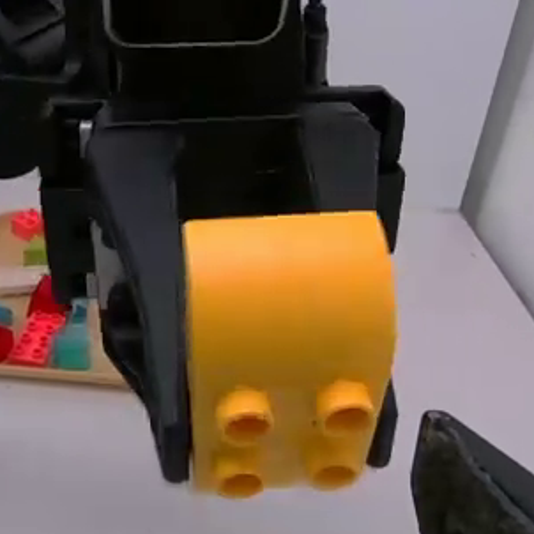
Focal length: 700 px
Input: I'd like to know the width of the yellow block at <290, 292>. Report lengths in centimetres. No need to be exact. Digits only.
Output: 3
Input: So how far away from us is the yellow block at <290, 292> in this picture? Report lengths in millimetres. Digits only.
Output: 105
